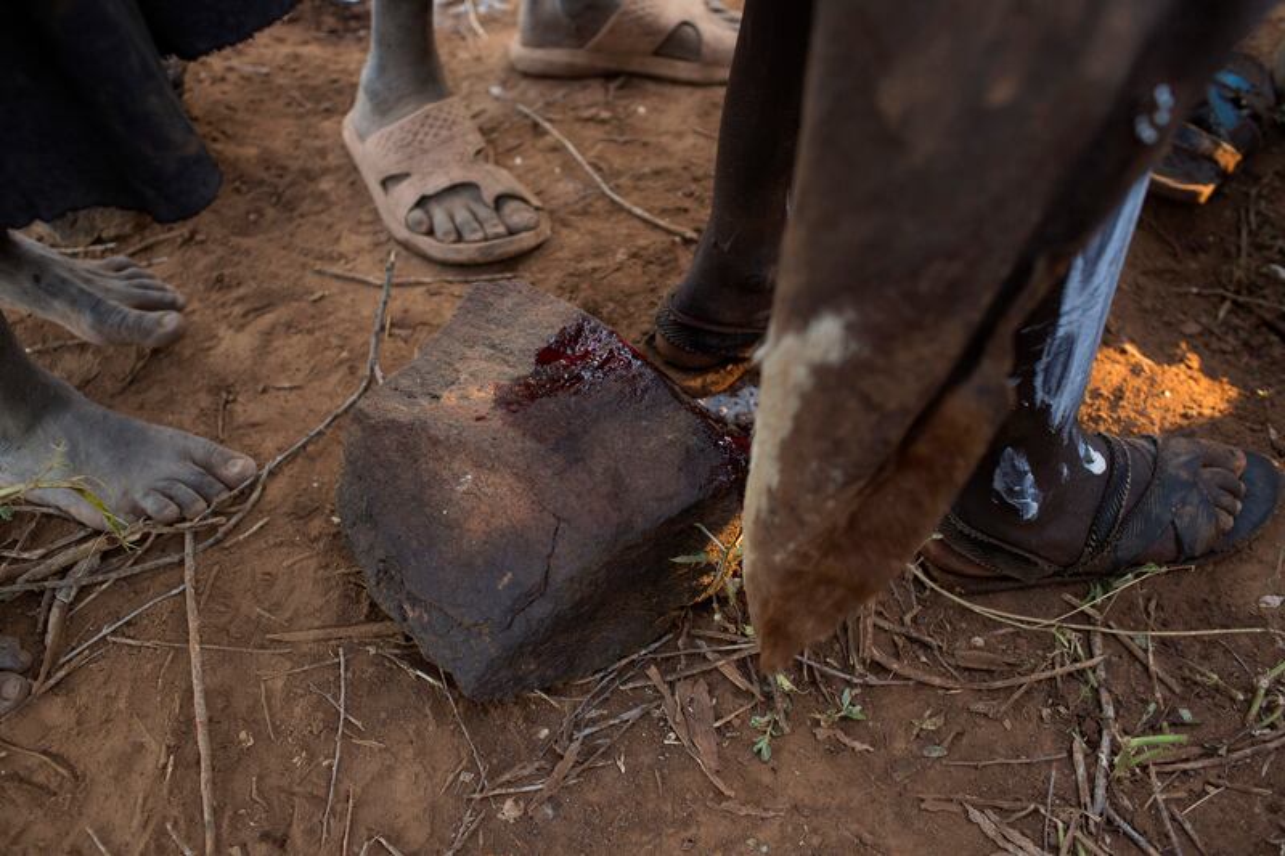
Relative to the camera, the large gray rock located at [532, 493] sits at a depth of 745 mm.
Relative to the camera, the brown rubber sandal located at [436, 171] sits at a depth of 1125 mm.
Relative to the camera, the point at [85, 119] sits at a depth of 760 mm.
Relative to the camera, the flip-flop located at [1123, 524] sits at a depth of 825 mm.
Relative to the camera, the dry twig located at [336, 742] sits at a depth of 757 mm.
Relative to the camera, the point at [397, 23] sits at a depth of 1130 mm.
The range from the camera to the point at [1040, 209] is 473 mm.
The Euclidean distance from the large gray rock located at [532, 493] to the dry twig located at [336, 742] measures 195 mm.
